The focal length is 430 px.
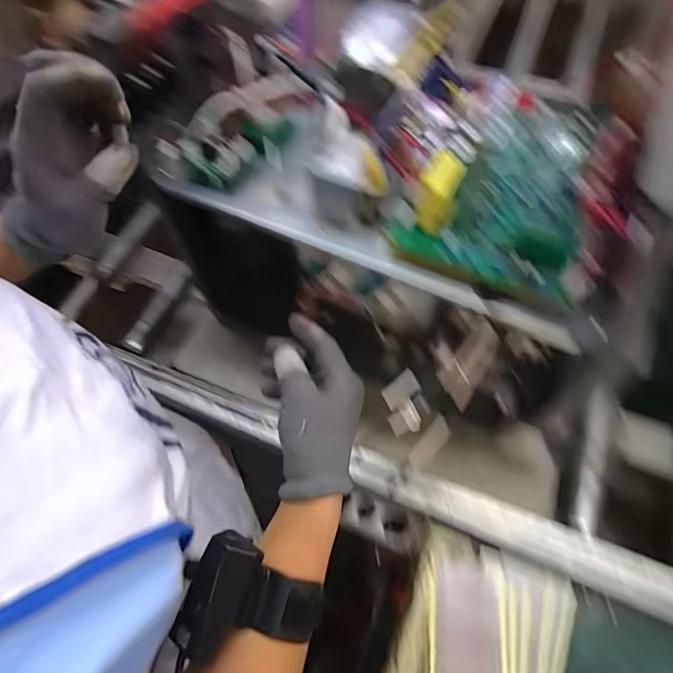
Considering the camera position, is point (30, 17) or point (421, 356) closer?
point (421, 356)

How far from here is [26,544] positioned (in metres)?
0.166

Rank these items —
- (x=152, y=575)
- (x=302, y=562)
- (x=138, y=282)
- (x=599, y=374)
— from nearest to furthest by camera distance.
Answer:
(x=152, y=575) < (x=302, y=562) < (x=599, y=374) < (x=138, y=282)

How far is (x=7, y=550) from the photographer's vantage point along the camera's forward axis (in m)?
0.160

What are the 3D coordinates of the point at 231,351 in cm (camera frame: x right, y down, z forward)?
(-17.2, 2.5, 69.7)

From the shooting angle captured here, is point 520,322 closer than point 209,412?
Yes

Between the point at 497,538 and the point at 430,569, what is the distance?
0.357 ft

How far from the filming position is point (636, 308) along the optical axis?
35.0cm

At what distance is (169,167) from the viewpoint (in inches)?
18.64

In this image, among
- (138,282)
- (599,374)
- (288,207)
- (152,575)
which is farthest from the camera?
(138,282)

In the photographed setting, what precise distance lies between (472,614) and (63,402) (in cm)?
50.8

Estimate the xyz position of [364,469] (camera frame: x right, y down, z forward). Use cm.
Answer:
(4.0, 18.8, 60.3)

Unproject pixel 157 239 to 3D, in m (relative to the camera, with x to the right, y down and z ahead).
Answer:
(-0.443, -0.240, 1.053)

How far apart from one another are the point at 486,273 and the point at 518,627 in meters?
0.419

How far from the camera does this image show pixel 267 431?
0.646 meters

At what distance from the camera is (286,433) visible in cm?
31.3

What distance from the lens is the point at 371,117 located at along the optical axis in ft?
1.323

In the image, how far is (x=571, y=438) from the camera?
59.6cm

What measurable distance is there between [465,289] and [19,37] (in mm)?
1521

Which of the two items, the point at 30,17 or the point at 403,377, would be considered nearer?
the point at 403,377

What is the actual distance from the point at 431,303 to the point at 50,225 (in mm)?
375

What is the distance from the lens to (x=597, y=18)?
1.315 m

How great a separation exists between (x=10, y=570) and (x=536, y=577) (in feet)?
1.819
